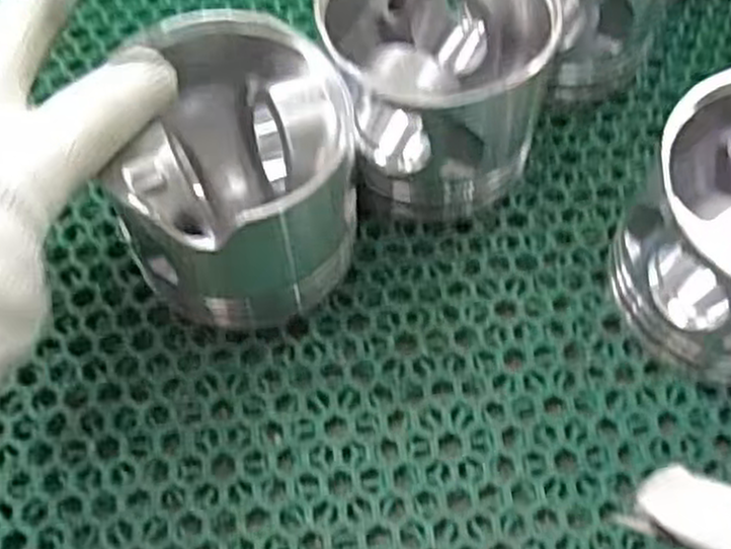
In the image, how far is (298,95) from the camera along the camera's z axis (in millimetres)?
281

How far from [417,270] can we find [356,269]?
2.5 centimetres

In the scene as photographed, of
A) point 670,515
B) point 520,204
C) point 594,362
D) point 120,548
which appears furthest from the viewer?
point 520,204

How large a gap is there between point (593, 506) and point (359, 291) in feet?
0.398

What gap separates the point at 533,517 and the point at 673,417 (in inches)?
2.68

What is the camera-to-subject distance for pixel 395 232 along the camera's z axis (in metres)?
0.341

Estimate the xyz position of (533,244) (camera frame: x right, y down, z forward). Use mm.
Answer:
(70, -12, 338)

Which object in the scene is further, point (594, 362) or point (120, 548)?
point (594, 362)

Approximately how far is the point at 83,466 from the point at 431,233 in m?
0.163

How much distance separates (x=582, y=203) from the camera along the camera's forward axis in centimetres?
34.8

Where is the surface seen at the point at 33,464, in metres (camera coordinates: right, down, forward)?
(-0.119, 0.069, 0.292)

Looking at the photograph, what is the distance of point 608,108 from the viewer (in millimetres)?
374

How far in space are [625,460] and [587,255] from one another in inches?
3.42

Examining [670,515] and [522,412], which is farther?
[522,412]

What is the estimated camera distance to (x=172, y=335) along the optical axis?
316mm

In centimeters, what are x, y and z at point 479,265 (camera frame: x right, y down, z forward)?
(4.7, -0.3, 33.3)

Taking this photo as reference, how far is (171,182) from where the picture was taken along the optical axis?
272 millimetres

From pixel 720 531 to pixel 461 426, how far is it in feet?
0.322

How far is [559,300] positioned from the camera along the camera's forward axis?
325mm

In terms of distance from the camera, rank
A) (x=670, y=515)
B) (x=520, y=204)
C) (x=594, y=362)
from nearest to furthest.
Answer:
(x=670, y=515), (x=594, y=362), (x=520, y=204)

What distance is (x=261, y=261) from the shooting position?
12.66 inches

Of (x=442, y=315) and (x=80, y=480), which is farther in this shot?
(x=442, y=315)

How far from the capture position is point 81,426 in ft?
0.980
